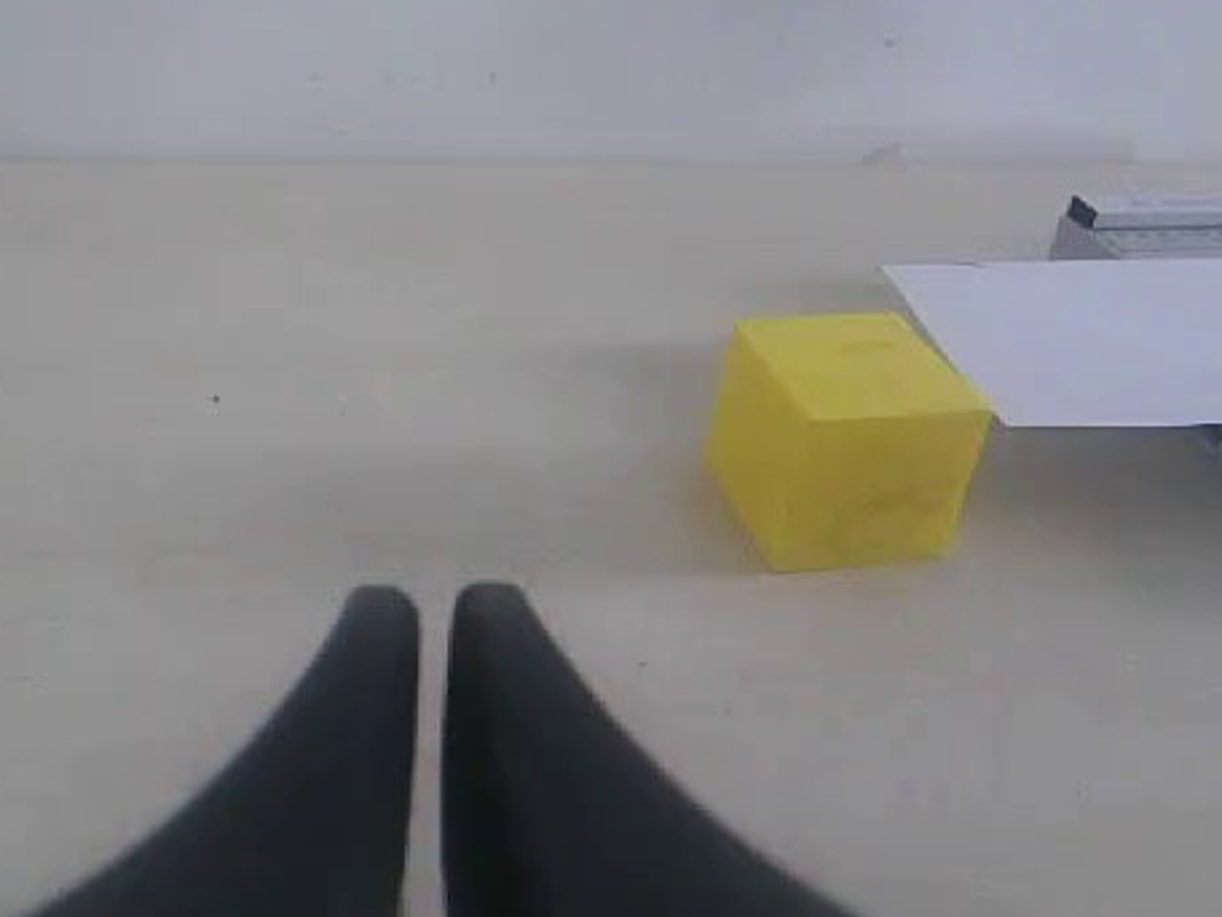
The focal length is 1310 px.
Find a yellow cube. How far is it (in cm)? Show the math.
Position in the image: (850, 441)
Edges: (705, 447), (986, 434)
Span in pixels = √((986 − 705)² + (447 − 434)²) = 281 px
True span ≈ 8.9 cm
Depth = focal length × true span / span in pixels = 1310 × 8.9 / 281 = 41.5 cm
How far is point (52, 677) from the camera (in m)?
0.35
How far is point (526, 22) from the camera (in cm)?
64.1
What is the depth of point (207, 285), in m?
0.55
